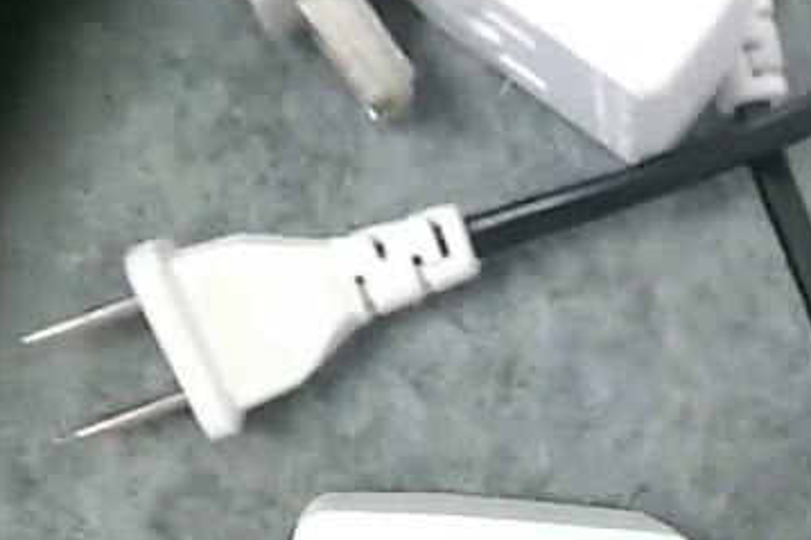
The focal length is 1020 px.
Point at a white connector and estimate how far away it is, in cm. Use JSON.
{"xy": [247, 312], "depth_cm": 12.7}
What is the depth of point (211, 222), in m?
0.132
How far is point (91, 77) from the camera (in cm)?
12.7
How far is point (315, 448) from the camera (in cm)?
13.9
